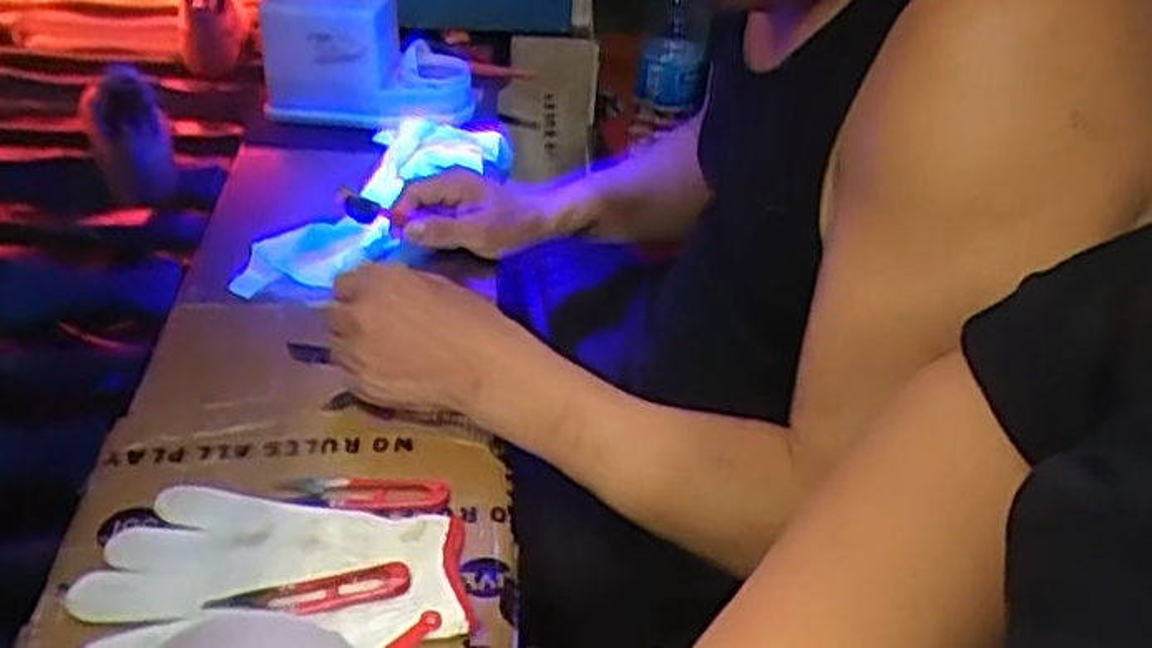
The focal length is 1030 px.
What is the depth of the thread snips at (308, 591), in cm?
53.8
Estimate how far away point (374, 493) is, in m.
0.606
